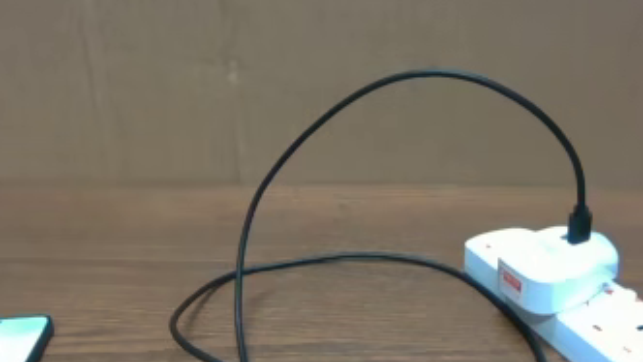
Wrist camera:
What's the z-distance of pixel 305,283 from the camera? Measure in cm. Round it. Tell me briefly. In this image, the depth of pixel 305,283 is roughly 47 cm.
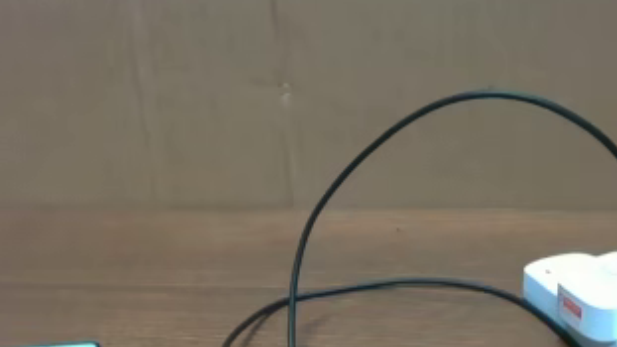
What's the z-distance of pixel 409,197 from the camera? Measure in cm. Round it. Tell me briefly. In this image, the depth of pixel 409,197 is roughly 63 cm.
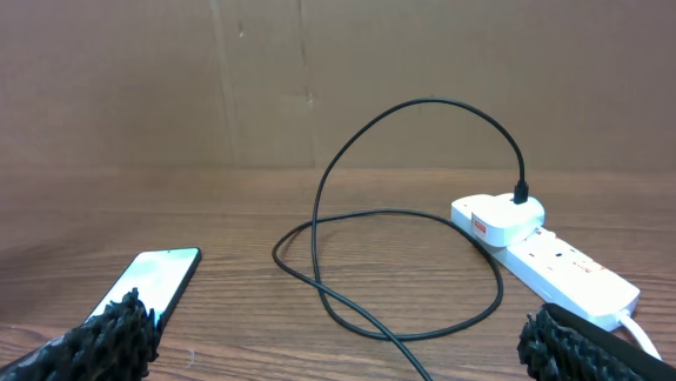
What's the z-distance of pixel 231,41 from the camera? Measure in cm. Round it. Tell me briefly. In this image, the depth of pixel 231,41 is roughly 59 cm.
